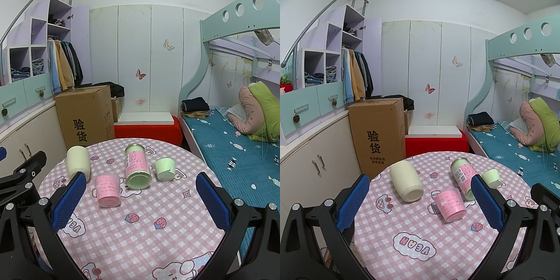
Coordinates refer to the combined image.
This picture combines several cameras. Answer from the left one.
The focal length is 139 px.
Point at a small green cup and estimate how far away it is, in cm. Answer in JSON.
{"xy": [165, 169], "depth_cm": 35.4}
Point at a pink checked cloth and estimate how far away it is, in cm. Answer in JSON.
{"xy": [140, 235], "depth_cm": 23.7}
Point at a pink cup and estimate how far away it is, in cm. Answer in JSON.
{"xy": [108, 189], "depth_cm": 29.3}
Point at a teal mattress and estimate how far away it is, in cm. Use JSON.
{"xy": [240, 157], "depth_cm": 84.4}
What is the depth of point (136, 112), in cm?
175.6
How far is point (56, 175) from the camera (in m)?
0.397
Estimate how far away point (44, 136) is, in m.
0.923
